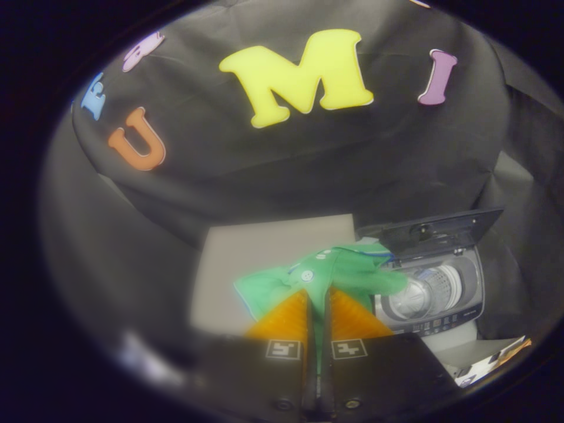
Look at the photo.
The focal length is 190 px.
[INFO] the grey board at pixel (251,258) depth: 39.0 cm
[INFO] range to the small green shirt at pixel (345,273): 13.1 cm
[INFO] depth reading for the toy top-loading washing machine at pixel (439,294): 41.2 cm
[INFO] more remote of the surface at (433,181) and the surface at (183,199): The surface at (183,199)
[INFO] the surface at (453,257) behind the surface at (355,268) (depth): 29.3 cm
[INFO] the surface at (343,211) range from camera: 95.3 cm
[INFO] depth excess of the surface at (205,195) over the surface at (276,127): 30.2 cm
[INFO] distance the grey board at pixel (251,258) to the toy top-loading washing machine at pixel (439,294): 62.2 cm
